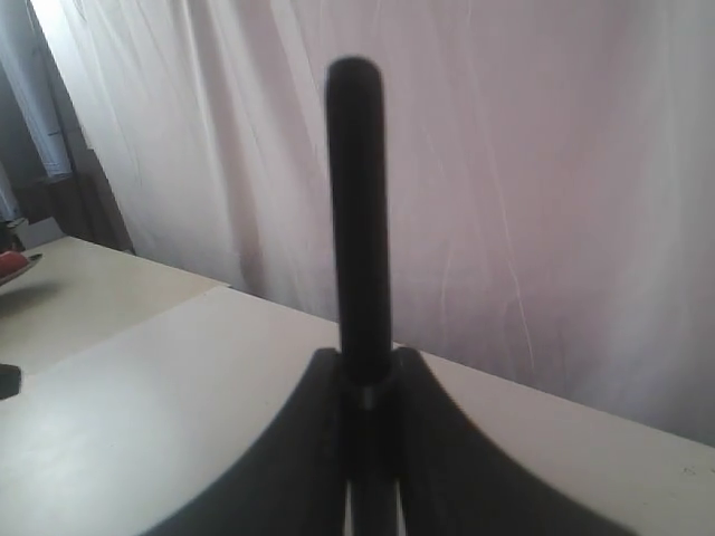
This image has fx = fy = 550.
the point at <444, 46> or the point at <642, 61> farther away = point at <444, 46>
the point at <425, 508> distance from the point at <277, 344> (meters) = 0.884
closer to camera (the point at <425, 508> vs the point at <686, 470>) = point at <425, 508>
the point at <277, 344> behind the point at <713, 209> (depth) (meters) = 0.414
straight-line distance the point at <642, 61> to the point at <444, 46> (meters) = 0.253
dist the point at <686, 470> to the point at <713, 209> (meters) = 0.239
